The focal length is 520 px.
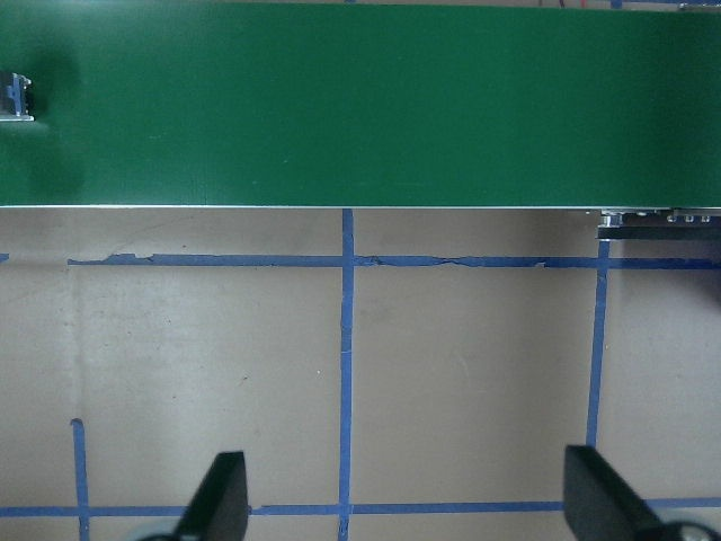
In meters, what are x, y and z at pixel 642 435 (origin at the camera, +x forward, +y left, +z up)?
(0.508, -0.272, -0.160)

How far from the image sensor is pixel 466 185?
399 mm

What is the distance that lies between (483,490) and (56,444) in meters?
0.405

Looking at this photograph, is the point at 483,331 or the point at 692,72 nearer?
the point at 692,72

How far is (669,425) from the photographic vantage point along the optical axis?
0.508 metres

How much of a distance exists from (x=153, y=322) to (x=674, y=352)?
488 millimetres

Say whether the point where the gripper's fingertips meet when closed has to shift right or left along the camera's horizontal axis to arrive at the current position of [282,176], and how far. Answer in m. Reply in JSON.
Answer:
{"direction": "left", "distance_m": 0.072}

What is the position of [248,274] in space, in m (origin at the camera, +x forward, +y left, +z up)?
(0.473, 0.103, -0.003)

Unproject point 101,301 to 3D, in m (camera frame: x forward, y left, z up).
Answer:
(0.470, 0.234, -0.028)

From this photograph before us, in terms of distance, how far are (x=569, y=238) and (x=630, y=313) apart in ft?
0.309

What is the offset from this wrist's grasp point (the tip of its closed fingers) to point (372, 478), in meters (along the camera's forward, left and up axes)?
(0.341, 0.003, -0.141)

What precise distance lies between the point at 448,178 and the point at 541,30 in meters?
0.128

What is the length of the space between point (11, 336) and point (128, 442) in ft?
0.466

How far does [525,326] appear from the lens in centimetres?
49.0

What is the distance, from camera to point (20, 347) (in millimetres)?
472

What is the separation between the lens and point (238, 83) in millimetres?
387

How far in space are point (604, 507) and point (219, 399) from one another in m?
0.417

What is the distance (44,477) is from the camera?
48.7 cm

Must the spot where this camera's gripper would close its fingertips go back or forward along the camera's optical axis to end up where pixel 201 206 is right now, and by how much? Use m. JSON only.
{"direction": "forward", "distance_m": 0.233}

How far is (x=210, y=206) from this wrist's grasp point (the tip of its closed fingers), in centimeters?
28.5

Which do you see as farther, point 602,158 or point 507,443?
point 507,443

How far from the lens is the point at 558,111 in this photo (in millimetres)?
398

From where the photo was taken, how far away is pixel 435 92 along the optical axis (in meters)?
0.393

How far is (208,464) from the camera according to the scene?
0.493 m

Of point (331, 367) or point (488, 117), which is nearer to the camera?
point (488, 117)
